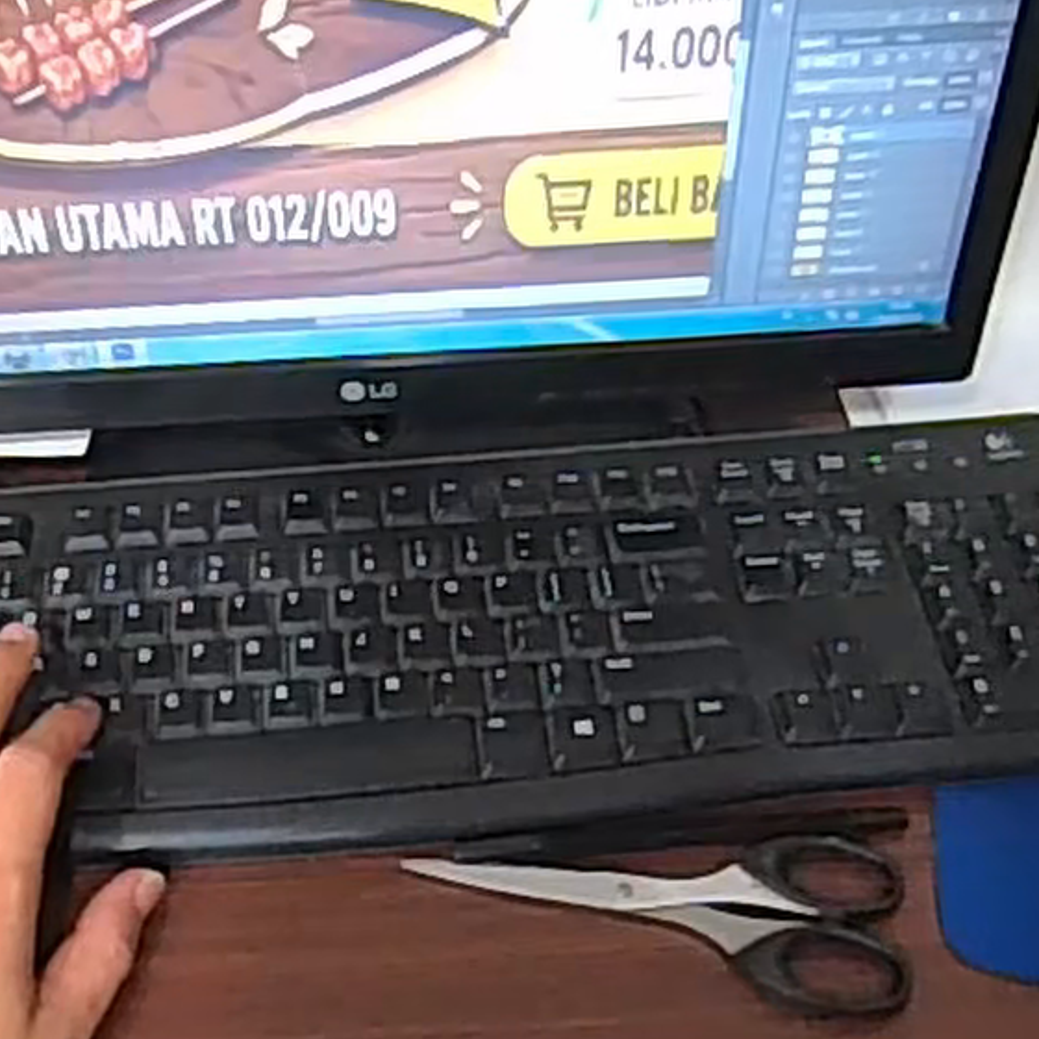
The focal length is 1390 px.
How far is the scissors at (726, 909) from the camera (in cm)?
43.5
